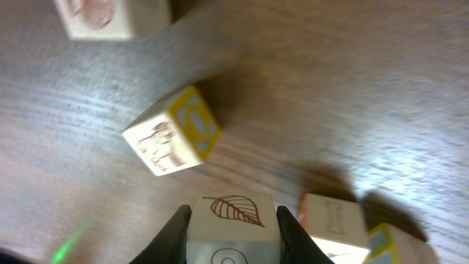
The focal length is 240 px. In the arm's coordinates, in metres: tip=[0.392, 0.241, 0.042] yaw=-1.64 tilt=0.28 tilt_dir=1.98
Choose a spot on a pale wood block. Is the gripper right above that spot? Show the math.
Pale wood block: at (233, 231)
Spot straight below the gripper: (253, 149)
Error right in the image ≈ 0.004 m
Error up in the image ≈ 0.013 m, ignoring height (the point only appears below the landing spot because of the viewpoint)
Image right, in the arm's axes = (cos(yaw), sin(yaw)) = (cos(-1.64), sin(-1.64)) = (-0.069, -0.998)
Image up, in the arm's axes = (-sin(yaw), cos(yaw)) = (0.998, -0.069)
Move = error right × image right + error up × image up = 0.004 × (-0.069, -0.998) + 0.013 × (0.998, -0.069) = (0.013, -0.005) m
Goal = tip + move = (0.392, 0.241) + (0.013, -0.005) = (0.405, 0.236) m
Distance to move = √(0.013² + (-0.005)²) = 0.014 m
Lined up (within 0.02 m)? 0.014 < 0.02, so yes
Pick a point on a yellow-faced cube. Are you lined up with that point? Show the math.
Yellow-faced cube: at (398, 248)
Spot straight below the gripper: (253, 149)
Error right in the image ≈ 0.082 m
Error up in the image ≈ -0.037 m
Image right, in the arm's axes = (cos(yaw), sin(yaw)) = (cos(-1.64), sin(-1.64)) = (-0.069, -0.998)
Image up, in the arm's axes = (-sin(yaw), cos(yaw)) = (0.998, -0.069)
Move = error right × image right + error up × image up = 0.082 × (-0.069, -0.998) + (-0.037) × (0.998, -0.069) = (-0.043, -0.079) m
Goal = tip + move = (0.392, 0.241) + (-0.043, -0.079) = (0.349, 0.162) m
Distance to move = √((-0.043)² + (-0.079)²) = 0.090 m
Lined up (within 0.02 m)? 0.090 ≥ 0.02, so no
